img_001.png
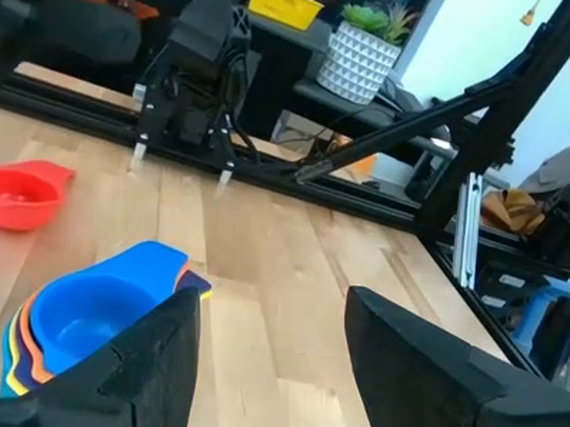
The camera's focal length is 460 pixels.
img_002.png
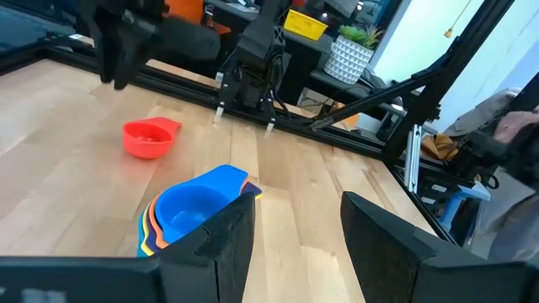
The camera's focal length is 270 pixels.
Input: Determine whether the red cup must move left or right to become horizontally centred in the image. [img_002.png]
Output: Right
